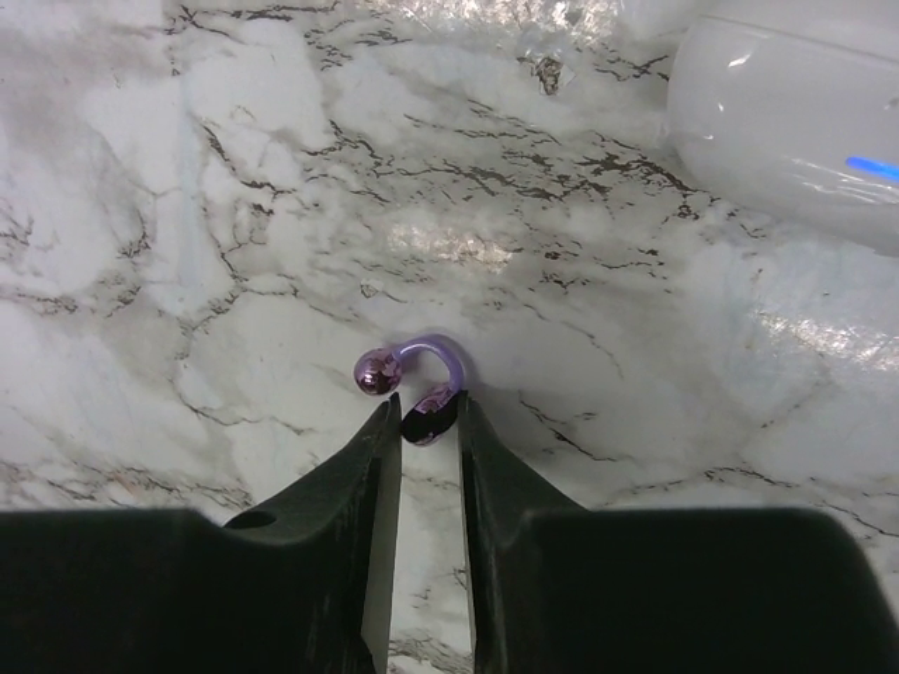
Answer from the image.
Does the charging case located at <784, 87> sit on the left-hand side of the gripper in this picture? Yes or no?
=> no
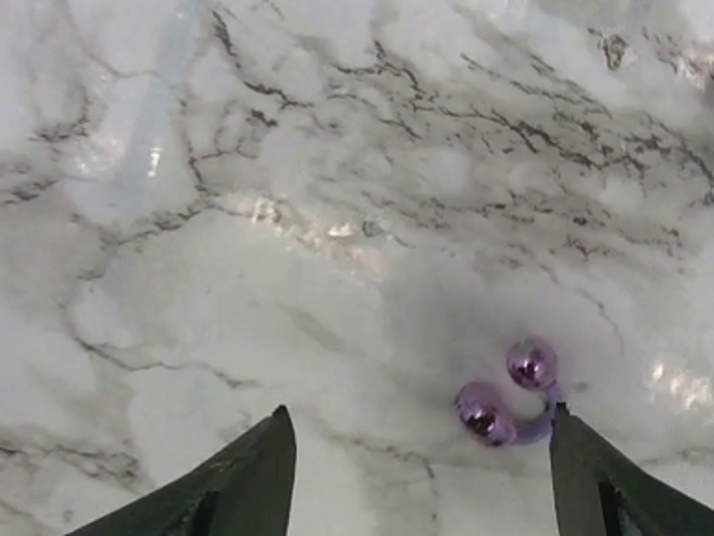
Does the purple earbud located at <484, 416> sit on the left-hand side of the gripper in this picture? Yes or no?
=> no
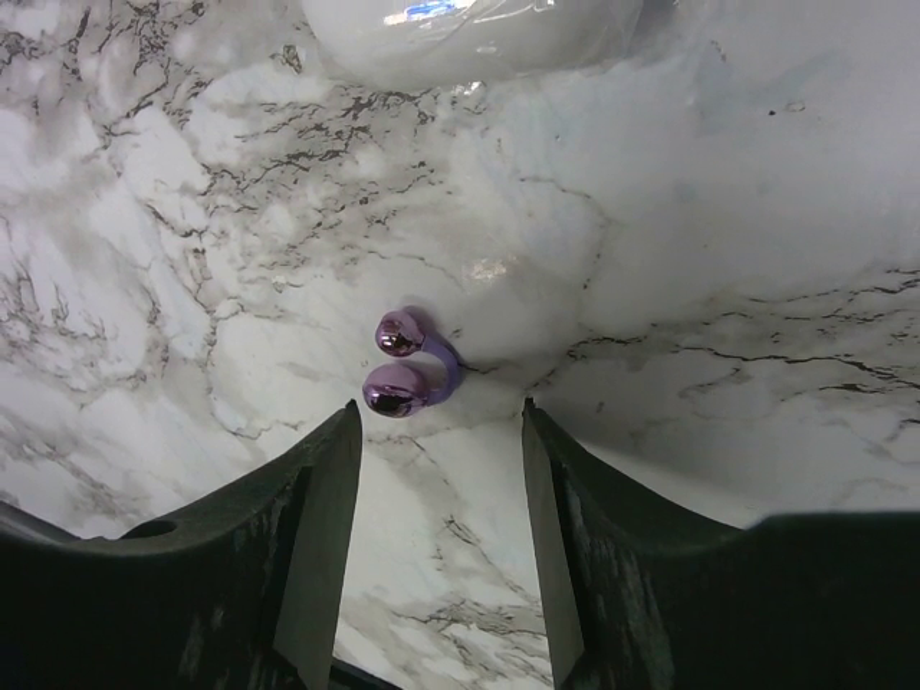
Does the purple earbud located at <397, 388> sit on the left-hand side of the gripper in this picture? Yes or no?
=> yes
